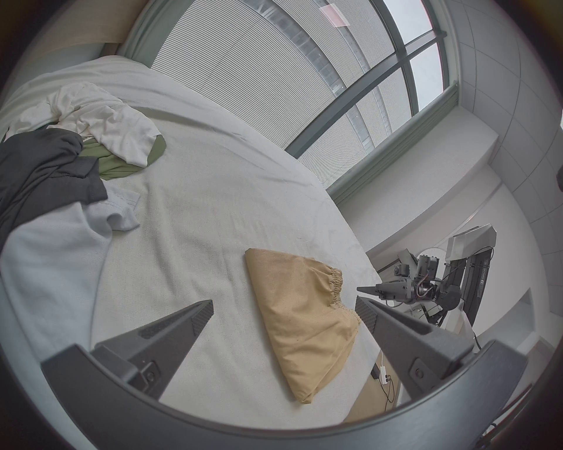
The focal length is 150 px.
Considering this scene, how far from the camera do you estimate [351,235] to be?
103.4 cm

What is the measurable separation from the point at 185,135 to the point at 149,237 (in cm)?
32.8

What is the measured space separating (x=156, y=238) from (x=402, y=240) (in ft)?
8.787

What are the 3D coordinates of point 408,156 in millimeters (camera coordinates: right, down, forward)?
(1697, -929, 1539)

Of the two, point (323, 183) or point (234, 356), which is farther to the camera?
point (323, 183)

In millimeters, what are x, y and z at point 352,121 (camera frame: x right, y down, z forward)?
(691, -1018, 1219)

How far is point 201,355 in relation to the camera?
0.410 ft

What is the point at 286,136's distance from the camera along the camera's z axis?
129.1 centimetres

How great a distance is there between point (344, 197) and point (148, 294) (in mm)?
2110

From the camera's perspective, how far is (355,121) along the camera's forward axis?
1226 millimetres

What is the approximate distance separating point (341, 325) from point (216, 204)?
1.110ft

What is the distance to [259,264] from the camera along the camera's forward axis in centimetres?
24.9

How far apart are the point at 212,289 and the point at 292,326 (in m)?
0.127

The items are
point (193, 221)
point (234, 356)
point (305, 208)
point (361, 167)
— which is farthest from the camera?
point (361, 167)

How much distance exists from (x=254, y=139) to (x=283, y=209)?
0.545 m

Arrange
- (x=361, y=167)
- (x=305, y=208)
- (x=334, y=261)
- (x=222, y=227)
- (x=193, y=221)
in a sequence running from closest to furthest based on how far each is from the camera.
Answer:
1. (x=193, y=221)
2. (x=222, y=227)
3. (x=334, y=261)
4. (x=305, y=208)
5. (x=361, y=167)

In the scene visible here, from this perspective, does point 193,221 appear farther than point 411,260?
No

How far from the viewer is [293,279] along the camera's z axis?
0.271m

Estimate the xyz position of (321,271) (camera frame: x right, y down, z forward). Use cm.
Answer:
(9.7, 11.2, 35.5)

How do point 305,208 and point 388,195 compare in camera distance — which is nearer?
point 305,208

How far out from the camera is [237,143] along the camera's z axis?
1.785 feet

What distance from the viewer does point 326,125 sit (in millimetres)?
1183

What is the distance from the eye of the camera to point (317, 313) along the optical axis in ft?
0.846
